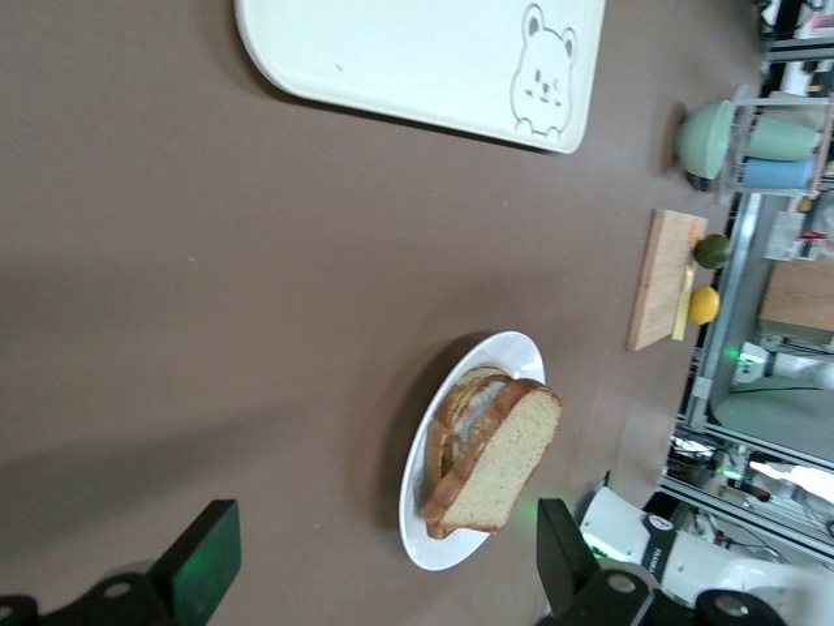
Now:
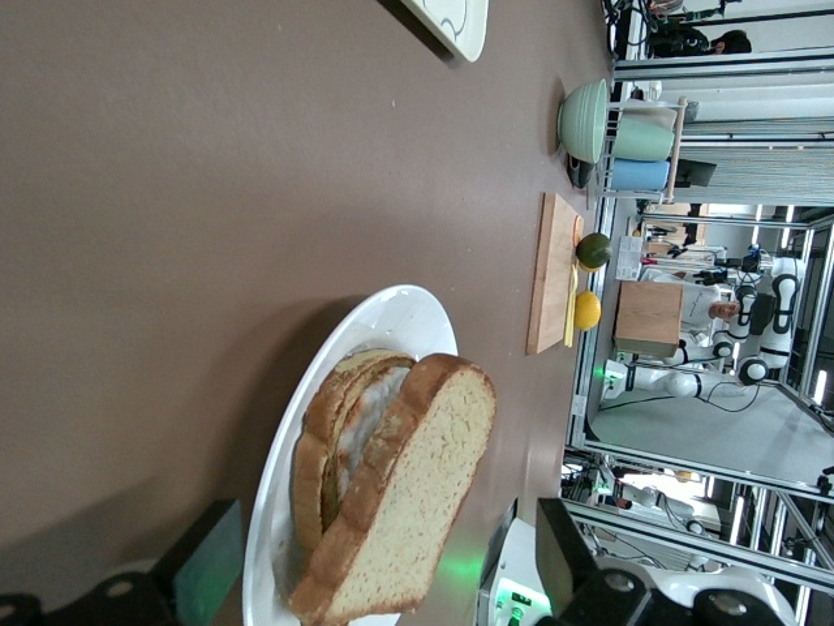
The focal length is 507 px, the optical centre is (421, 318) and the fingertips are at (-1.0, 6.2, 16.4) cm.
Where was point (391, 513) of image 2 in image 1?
[481, 472]
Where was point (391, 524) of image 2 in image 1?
[481, 479]
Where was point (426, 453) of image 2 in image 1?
[506, 440]
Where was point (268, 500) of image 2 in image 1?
[414, 456]
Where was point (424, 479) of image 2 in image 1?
[504, 455]
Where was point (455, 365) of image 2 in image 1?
[528, 389]
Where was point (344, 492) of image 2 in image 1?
[455, 456]
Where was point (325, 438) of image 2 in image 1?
[446, 424]
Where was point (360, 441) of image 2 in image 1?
[466, 428]
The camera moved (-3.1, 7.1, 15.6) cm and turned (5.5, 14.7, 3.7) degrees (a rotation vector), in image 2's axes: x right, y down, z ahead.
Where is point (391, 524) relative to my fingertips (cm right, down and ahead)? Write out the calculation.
In image 1: (481, 479)
Lens distortion: small, but there's too little parallax to triangulate reliably
Depth ≈ 24.5 cm
Right of the camera = (x − centre x) × depth ÷ focal length = (391 − 421) × 24.5 ÷ 507 = -1.4 cm
Down from the camera = (y − centre y) × depth ÷ focal length = (524 − 318) × 24.5 ÷ 507 = 10.0 cm
Offset = (right, down, depth) − fingertips = (-1.4, 10.0, 24.5) − (-1.0, 6.2, 16.4) = (-0.4, 3.8, 8.1) cm
Between the fingers? no
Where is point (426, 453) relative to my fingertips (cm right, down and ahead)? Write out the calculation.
In image 1: (506, 440)
Lens distortion: small
With the camera's turn undone = (506, 440) rotated by (-5.5, -14.7, -3.7) degrees = (385, 490)
Parallax in x = 385 − 426 = -41 px
Pixels from centre = 385 − 421 = -36 px
Depth = (focal length × move right − pixels from centre × move ahead) ÷ parallax = (507 × (-3.1) − (-36) × 15.6) ÷ (-41) = (-1571.7 − (-561.6)) ÷ (-41) = -1010.1 ÷ (-41) = 24.6 cm
Right of the camera = (x − centre x) × depth ÷ focal length = (426 − 421) × 24.6 ÷ 507 = 0.2 cm
Down from the camera = (y − centre y) × depth ÷ focal length = (453 − 318) × 24.6 ÷ 507 = 6.6 cm
Offset = (right, down, depth) − fingertips = (0.2, 6.6, 24.6) − (-1.0, 6.2, 16.4) = (1.2, 0.4, 8.2) cm
Between the fingers? no
